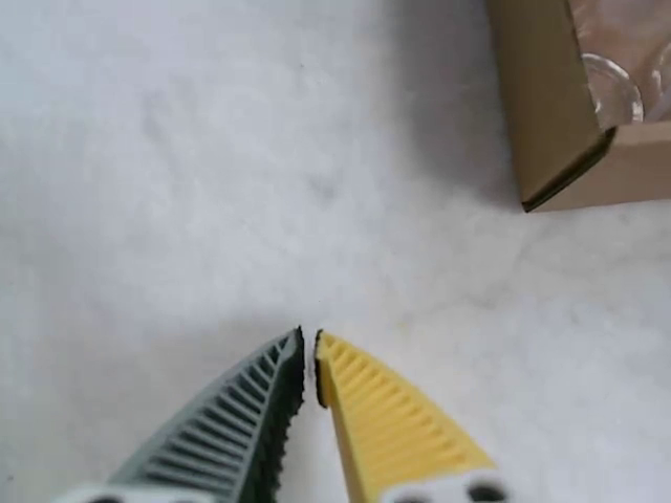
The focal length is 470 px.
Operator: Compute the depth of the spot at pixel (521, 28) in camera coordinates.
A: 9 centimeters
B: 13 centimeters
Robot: B
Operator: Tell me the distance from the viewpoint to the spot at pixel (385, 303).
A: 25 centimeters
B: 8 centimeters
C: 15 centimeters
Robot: C
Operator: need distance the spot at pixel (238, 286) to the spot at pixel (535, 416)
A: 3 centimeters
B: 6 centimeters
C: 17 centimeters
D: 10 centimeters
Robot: D
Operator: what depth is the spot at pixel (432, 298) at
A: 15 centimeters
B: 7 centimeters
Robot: A
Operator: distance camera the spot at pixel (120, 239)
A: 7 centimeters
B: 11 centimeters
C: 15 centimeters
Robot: C
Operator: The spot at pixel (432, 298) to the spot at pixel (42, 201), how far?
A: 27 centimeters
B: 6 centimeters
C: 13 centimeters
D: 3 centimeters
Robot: C
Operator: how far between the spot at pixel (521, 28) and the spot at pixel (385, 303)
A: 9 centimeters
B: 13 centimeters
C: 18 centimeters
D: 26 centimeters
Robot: A
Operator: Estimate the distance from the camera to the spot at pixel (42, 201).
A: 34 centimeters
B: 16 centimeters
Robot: B
